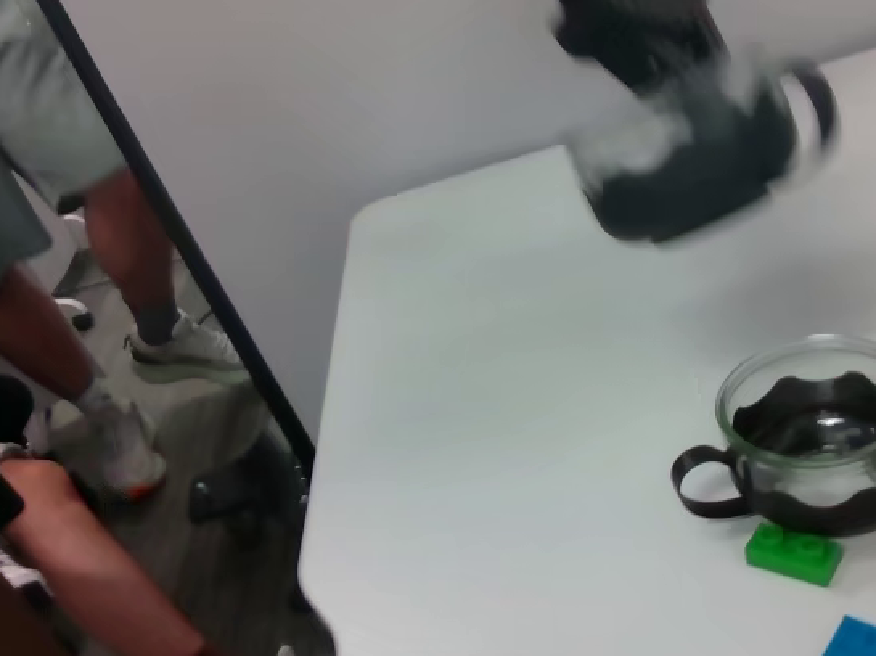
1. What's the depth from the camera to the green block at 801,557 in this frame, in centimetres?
36.2 centimetres.
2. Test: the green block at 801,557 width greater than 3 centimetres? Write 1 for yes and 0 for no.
0
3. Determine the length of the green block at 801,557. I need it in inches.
1.3 inches.
